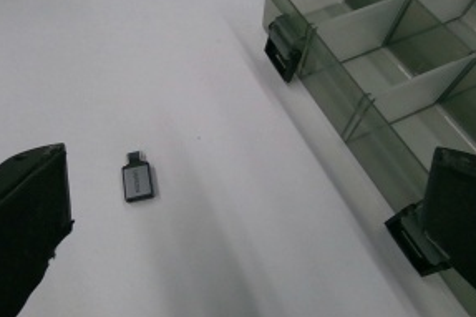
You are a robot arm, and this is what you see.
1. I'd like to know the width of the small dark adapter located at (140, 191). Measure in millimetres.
13 mm
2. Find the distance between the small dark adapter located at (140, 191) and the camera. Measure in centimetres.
18.0 cm
